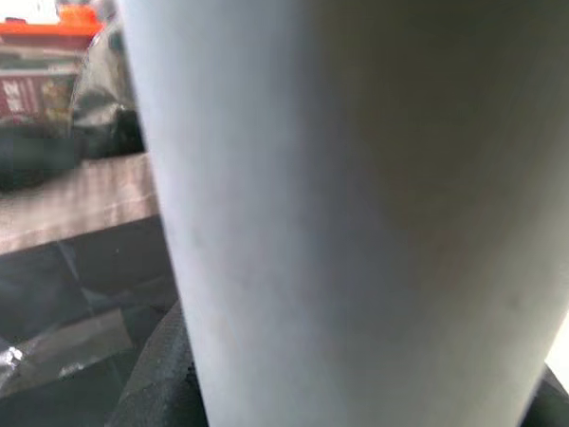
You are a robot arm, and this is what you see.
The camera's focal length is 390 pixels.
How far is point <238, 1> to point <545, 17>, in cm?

3.0 centimeters.

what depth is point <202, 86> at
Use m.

0.042 meters.

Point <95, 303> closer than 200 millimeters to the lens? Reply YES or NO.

NO.

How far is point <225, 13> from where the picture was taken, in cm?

3.8 centimeters.

